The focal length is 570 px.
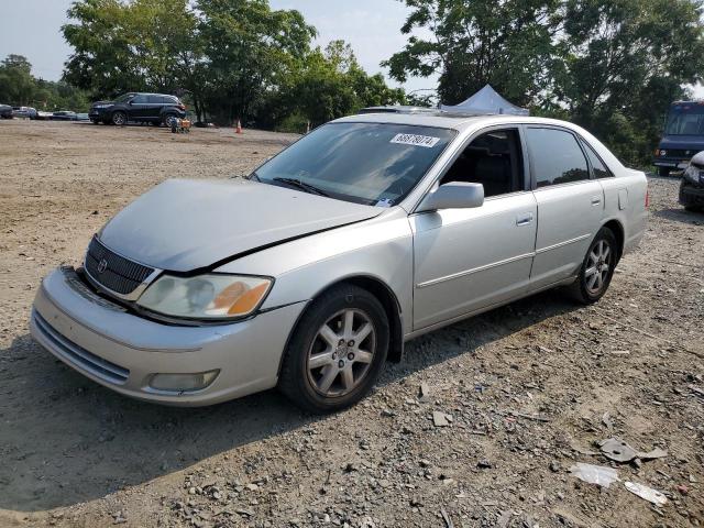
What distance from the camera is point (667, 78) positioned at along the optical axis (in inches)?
1283

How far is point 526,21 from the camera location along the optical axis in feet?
108

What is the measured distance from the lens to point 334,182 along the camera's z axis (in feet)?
12.1

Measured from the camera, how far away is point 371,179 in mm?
3619

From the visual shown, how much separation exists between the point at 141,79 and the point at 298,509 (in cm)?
4443

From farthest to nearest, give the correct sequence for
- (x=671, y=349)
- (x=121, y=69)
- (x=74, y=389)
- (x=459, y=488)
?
(x=121, y=69), (x=671, y=349), (x=74, y=389), (x=459, y=488)

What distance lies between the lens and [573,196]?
4469 mm

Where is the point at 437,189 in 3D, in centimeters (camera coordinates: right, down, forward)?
(51, -45, 344)

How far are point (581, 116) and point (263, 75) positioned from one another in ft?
74.5

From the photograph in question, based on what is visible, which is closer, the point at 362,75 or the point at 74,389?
the point at 74,389

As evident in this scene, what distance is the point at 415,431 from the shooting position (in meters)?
3.06

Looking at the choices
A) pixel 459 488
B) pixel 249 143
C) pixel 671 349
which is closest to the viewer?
pixel 459 488

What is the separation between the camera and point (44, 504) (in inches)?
93.6

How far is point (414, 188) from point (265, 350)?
138 centimetres

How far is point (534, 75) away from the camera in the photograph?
31.2 meters

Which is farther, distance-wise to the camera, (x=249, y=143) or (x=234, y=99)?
(x=234, y=99)

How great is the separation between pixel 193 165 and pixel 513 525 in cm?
1287

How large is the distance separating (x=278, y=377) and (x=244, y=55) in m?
42.8

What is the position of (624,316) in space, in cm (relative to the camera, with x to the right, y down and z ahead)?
(235, 45, 494)

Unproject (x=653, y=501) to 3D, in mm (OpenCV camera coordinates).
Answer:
(1389, 1091, 2637)

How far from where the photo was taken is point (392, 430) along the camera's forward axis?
305cm

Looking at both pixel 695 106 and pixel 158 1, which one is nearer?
pixel 695 106

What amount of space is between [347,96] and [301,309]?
40.9 m
